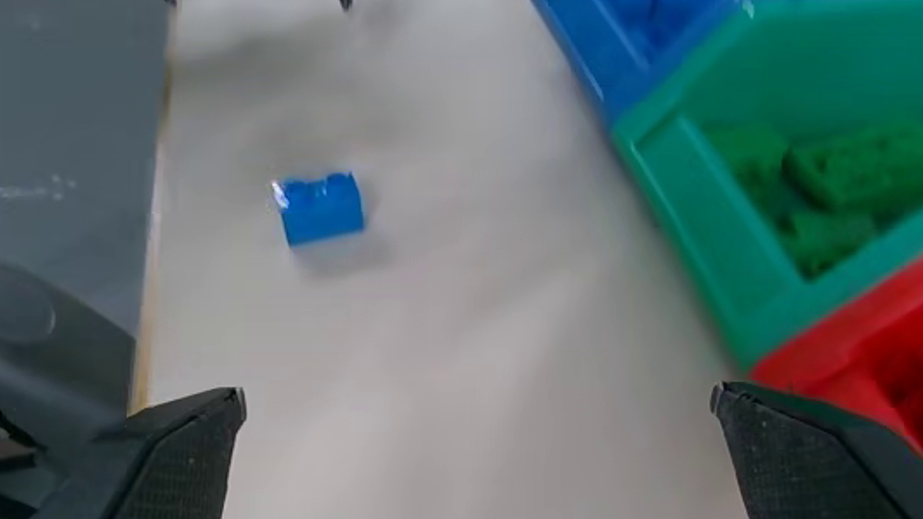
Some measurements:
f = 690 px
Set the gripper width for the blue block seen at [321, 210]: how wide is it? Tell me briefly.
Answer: Roughly 33 mm.
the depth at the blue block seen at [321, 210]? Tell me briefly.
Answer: 264 mm or so.
